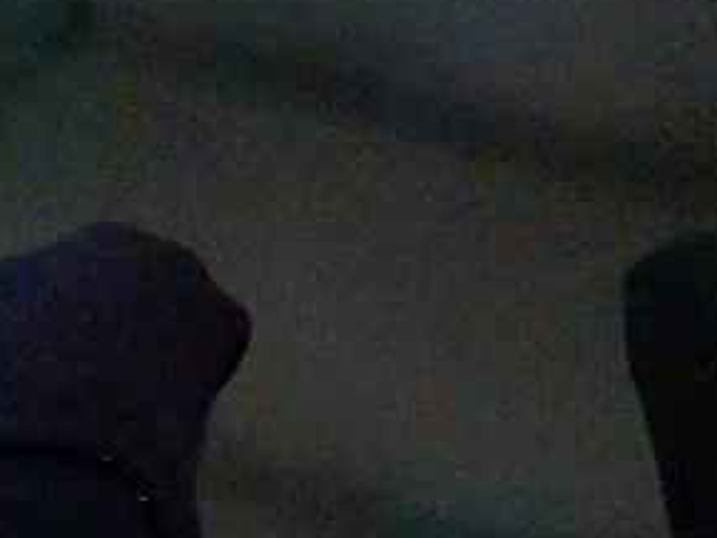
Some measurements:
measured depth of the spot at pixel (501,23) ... 63.0cm
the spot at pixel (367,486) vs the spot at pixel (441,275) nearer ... the spot at pixel (367,486)
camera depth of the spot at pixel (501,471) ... 47.9cm
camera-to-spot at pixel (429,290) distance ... 55.0cm
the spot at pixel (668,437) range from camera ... 9.2cm
